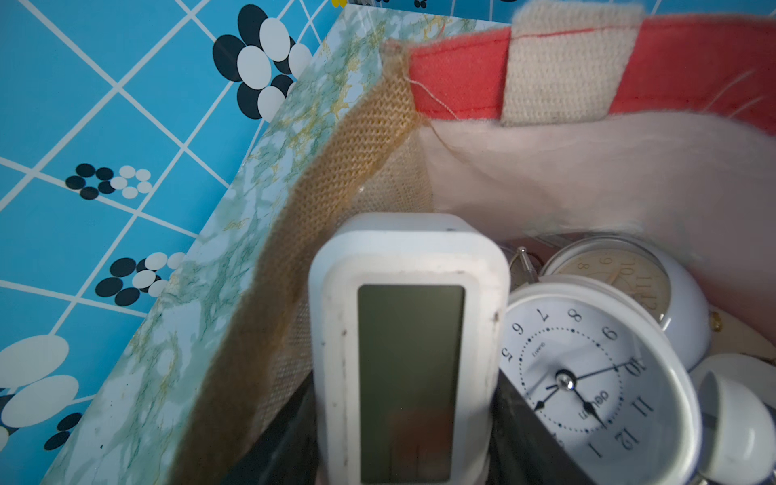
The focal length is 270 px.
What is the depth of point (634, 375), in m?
0.108
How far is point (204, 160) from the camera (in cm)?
39.4
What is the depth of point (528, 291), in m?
0.123
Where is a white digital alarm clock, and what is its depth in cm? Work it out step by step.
Pixel: (408, 281)
Opposite edges: (312, 349), (499, 349)
Size in pixels = 499 − 312 = 187 px
Physical size ≈ 4.9 cm
Depth = focal length × physical size ÷ size in pixels = 270 × 4.9 ÷ 187 = 7.1 cm
